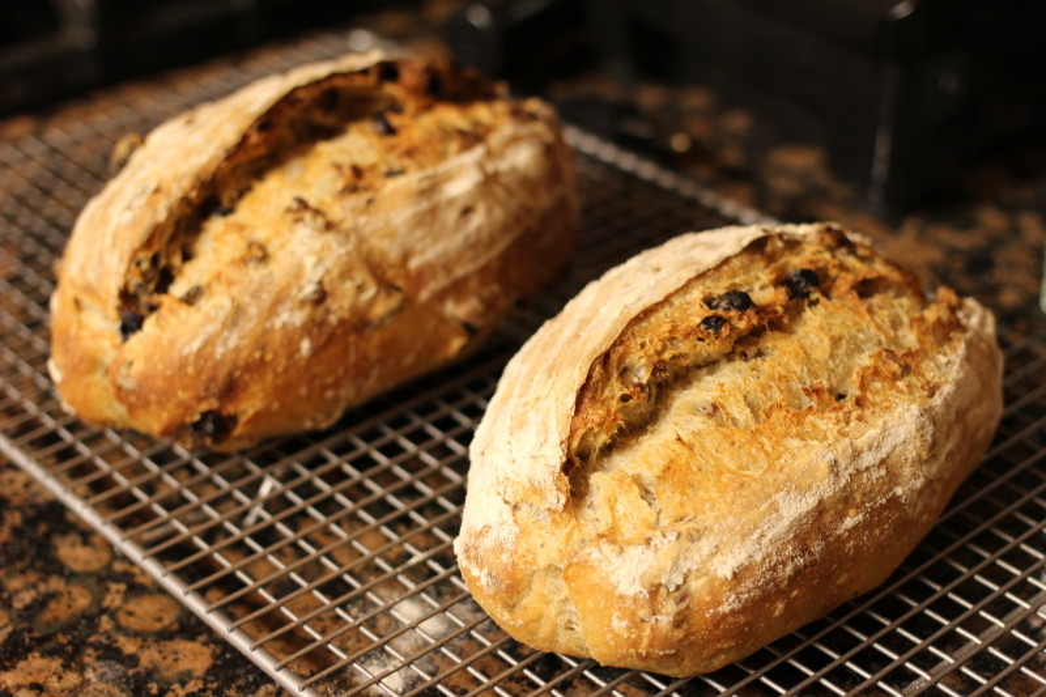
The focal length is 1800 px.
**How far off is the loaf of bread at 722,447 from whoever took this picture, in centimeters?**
51.6 cm

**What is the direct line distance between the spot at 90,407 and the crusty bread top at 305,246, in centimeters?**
9.0 cm

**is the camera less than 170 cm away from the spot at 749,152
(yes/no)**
Yes

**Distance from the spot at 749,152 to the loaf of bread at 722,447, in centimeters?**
29.8 cm

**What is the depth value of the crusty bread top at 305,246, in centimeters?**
59.9 cm

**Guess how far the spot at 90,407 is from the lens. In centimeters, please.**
60.2 cm

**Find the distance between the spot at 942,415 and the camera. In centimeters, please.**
53.6 cm

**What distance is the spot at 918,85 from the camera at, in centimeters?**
67.3 cm

